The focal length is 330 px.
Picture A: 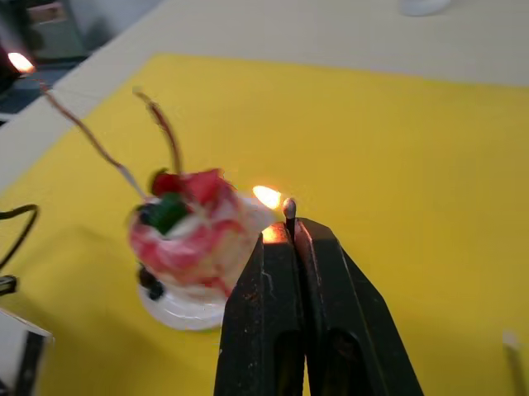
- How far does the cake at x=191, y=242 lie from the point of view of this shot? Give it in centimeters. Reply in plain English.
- 19.0 centimetres, roughly.
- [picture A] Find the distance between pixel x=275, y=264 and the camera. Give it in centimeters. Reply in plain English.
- About 7.2 centimetres.
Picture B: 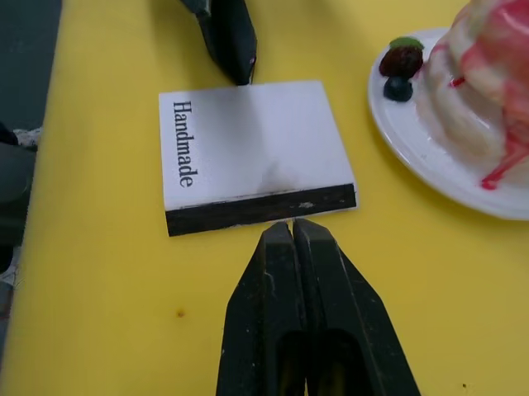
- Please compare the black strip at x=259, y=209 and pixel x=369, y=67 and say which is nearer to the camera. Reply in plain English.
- The black strip at x=259, y=209 is the nearer one.
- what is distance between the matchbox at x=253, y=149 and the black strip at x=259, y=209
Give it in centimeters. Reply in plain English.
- 2.9 centimetres or so.
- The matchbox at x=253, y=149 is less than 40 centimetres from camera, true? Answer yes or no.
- yes
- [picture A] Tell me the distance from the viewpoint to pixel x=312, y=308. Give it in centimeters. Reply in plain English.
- Roughly 6.6 centimetres.
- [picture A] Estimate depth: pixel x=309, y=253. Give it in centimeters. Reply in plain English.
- Close to 7.5 centimetres.
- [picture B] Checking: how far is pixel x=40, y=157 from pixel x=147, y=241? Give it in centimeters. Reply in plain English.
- About 6.5 centimetres apart.
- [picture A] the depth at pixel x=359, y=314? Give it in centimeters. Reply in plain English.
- I'd say 6.1 centimetres.
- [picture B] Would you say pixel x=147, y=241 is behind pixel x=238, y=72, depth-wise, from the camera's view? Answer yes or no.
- no
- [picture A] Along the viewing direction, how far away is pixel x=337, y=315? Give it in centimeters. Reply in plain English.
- Estimated at 6.1 centimetres.
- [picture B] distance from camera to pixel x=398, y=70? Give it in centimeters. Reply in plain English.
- About 15.8 centimetres.
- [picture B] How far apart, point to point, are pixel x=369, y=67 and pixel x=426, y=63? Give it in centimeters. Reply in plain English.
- Best guess: 3.7 centimetres.
